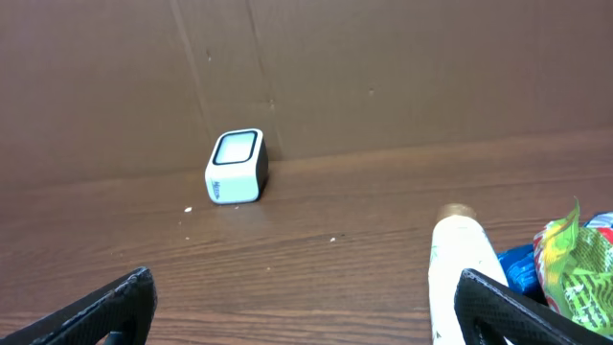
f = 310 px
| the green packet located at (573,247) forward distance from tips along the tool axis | 4.5in |
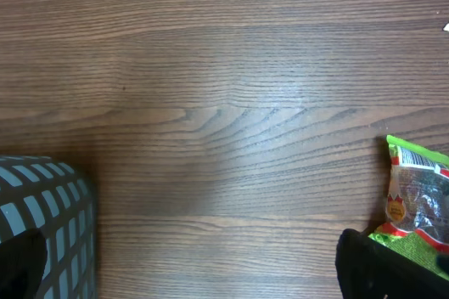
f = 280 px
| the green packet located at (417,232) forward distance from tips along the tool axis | 5.8in |
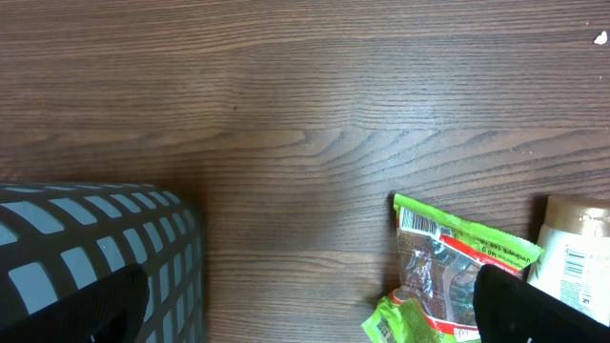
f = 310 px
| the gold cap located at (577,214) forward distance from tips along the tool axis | 5.9in |
